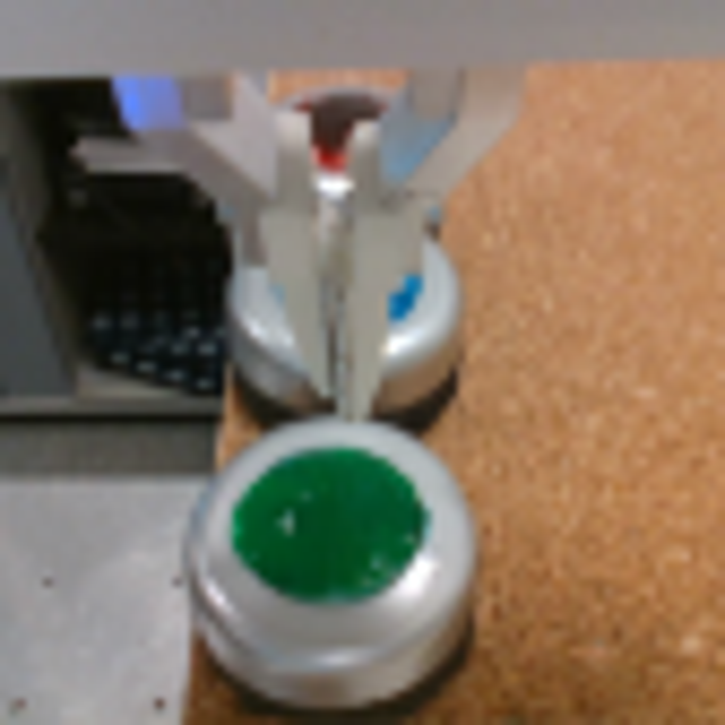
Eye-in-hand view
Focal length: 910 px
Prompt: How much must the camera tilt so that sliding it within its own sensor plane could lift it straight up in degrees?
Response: 48 degrees

